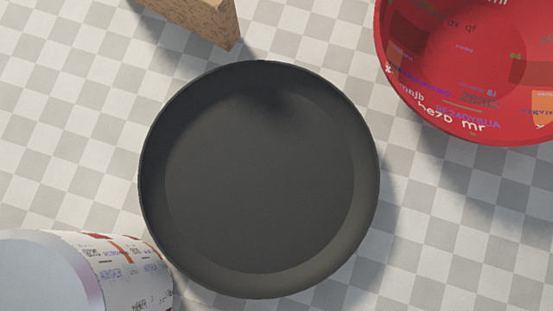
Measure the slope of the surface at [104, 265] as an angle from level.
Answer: 90 degrees
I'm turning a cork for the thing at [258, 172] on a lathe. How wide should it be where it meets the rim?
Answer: 0.146 meters
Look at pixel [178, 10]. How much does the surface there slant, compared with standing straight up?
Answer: 0 degrees
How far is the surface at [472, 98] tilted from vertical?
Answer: 90 degrees
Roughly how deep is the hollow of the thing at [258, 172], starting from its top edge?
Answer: 0.013 meters
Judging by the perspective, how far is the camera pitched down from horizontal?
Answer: 78 degrees
